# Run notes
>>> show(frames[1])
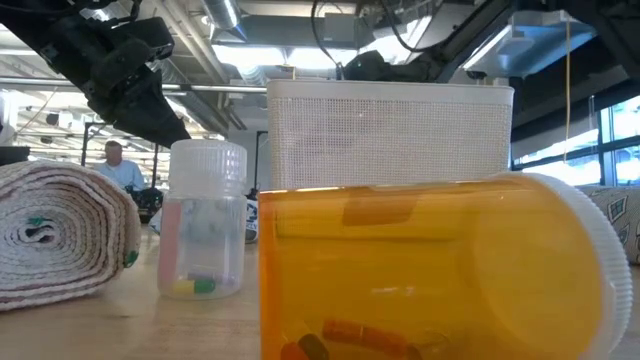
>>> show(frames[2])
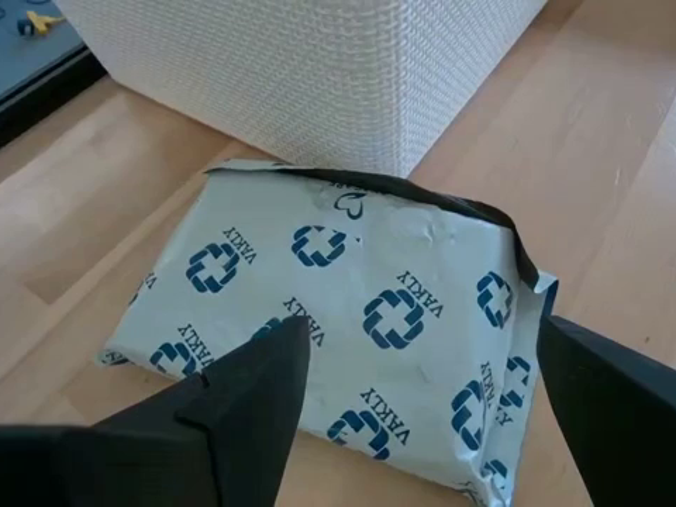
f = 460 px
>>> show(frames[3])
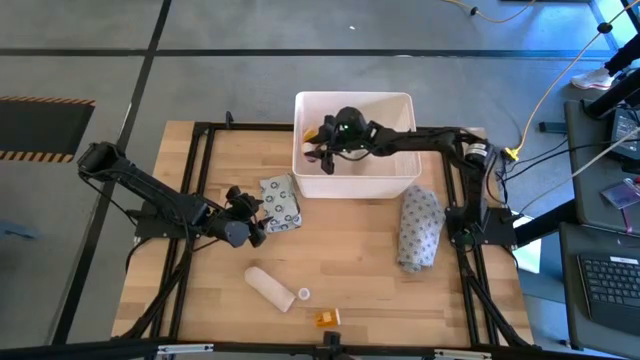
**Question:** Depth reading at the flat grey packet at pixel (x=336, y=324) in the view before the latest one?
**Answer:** approx. 18.6 cm

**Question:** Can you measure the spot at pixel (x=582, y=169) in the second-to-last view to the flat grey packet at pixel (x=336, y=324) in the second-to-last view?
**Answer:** approx. 18.9 cm

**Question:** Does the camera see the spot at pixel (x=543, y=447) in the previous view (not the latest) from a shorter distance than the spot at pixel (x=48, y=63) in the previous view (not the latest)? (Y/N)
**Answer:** Y

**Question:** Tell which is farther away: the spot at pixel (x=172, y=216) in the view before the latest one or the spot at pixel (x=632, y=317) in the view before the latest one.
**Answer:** the spot at pixel (x=172, y=216) in the view before the latest one

